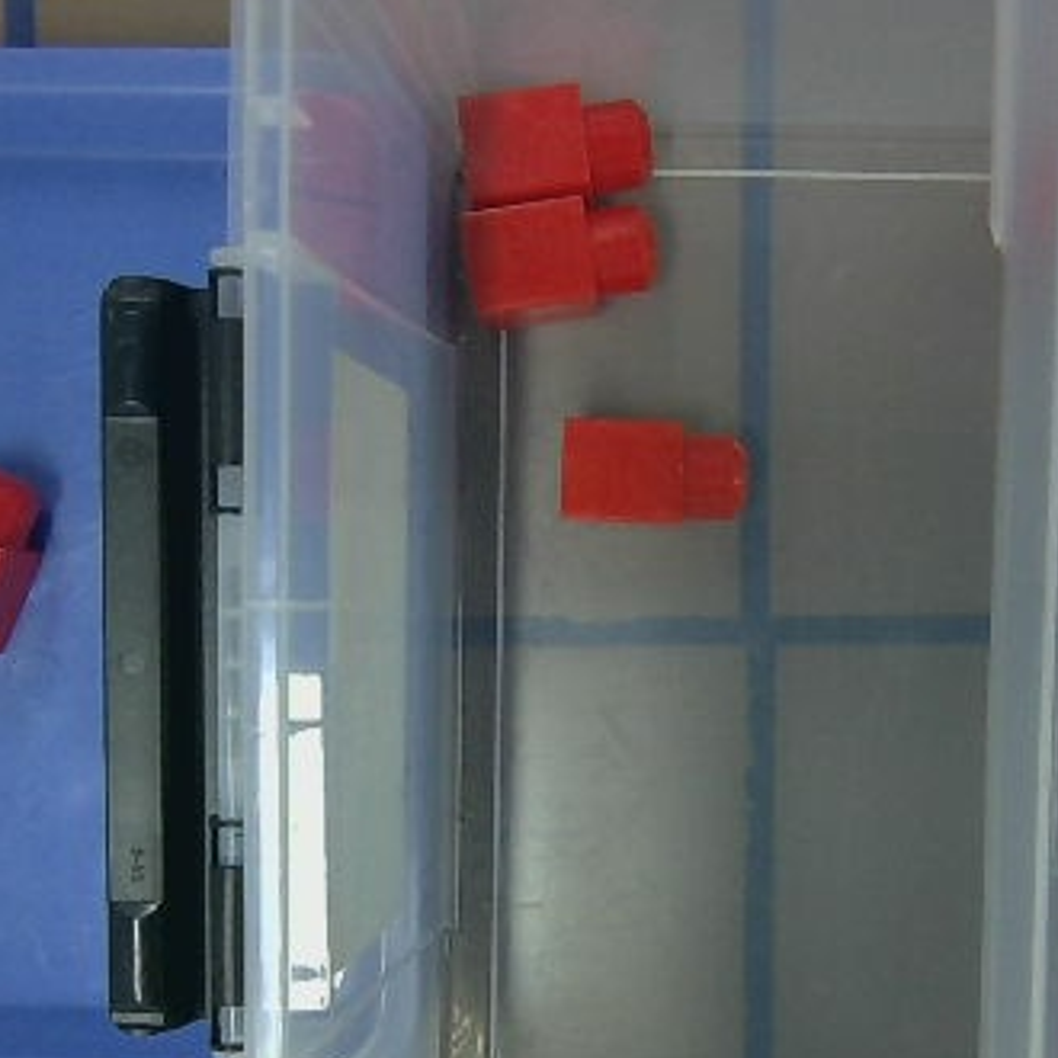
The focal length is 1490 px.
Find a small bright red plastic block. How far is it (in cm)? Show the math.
Pixel: (533, 145)
Edges: (462, 151), (650, 134)
Apparent size = sqrt((650 - 462)**2 + (151 - 134)**2) = 189 px
Actual size ~ 5.7 cm
Distance from the camera = focal length * actual size / apparent size = 1490 * 5.7 / 189 = 44.9 cm
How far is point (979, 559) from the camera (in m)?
0.487
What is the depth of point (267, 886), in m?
0.327
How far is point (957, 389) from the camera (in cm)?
48.2
